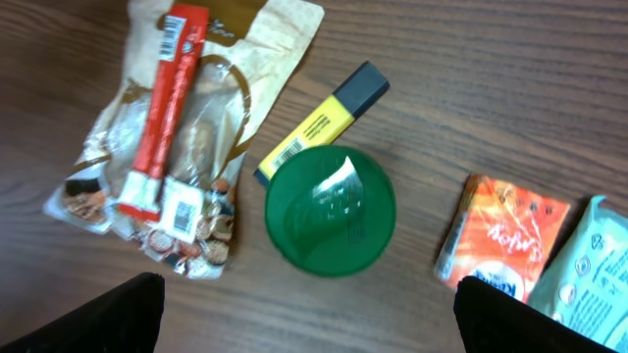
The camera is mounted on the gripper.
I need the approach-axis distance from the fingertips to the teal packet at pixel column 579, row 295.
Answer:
About 6.9 centimetres.
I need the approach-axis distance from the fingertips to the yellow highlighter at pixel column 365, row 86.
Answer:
About 15.0 centimetres.
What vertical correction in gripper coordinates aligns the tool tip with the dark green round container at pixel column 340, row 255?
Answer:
The gripper should go 2.8 centimetres down.
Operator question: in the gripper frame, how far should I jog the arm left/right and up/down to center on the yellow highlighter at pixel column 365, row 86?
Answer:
It's 3.6 centimetres to the right and 3.6 centimetres up in the gripper's frame.
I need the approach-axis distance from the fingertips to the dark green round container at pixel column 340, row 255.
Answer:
About 5.2 centimetres.
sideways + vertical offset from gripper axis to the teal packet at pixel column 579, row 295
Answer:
To center the teal packet at pixel column 579, row 295 on the tool axis, the gripper moves 15.8 centimetres to the right and 7.1 centimetres down.
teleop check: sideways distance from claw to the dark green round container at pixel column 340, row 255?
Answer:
About 1.4 centimetres to the right, I think.
